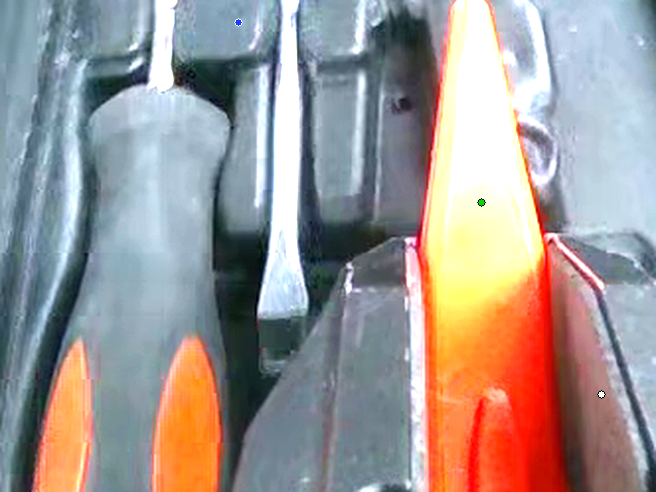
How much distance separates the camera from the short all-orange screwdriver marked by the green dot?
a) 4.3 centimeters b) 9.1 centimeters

b

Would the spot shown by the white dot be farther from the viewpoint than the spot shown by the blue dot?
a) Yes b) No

b

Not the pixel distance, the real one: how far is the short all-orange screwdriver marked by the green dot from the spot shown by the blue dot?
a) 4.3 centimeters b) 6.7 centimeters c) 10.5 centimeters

b

